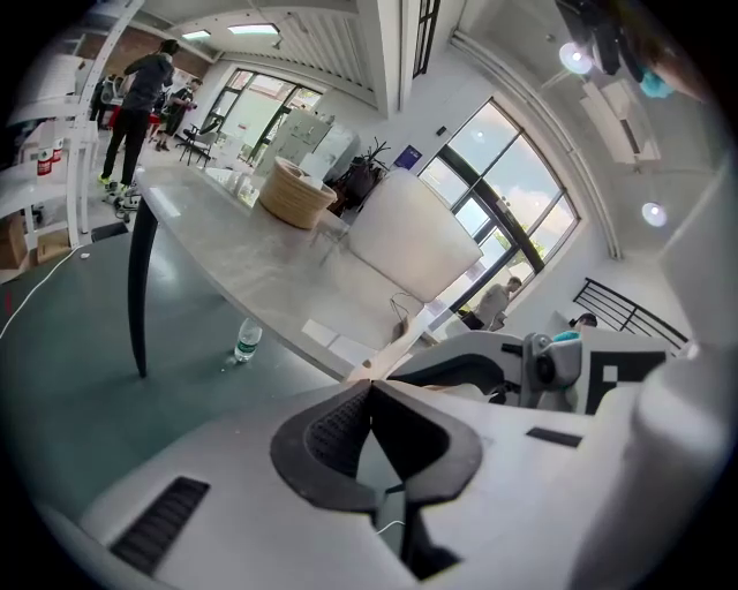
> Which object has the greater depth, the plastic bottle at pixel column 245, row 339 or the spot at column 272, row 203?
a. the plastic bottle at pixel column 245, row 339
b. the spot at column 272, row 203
a
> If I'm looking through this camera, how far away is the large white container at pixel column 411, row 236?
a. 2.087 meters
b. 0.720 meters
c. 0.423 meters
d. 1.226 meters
c
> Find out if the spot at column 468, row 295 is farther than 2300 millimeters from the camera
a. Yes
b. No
a
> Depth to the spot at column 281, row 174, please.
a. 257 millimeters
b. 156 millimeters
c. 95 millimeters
a
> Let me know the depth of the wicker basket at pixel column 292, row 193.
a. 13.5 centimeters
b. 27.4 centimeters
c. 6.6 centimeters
b
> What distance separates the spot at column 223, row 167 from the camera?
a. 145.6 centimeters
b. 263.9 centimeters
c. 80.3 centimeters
b
